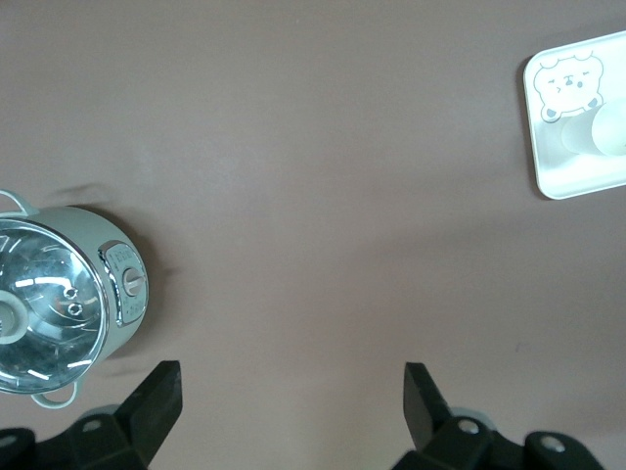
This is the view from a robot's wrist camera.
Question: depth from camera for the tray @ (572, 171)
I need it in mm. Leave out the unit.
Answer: 582

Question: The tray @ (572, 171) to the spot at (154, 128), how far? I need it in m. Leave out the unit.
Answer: 0.65

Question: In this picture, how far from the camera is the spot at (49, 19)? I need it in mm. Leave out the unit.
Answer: 561

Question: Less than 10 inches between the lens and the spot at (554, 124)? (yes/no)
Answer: No.

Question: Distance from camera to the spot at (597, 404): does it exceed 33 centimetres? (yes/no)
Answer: Yes.

